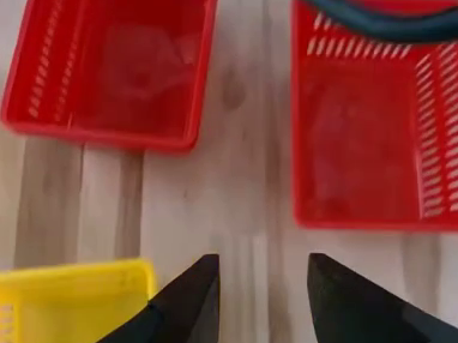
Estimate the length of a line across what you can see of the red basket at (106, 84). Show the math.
Real size ≈ 11.2 cm
Opposite edges: (16, 48), (206, 71)
Size in the image = √((206 − 16)² + (71 − 48)²) = 191 px
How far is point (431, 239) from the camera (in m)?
0.28
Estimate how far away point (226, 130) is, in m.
0.29
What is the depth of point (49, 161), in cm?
28.3
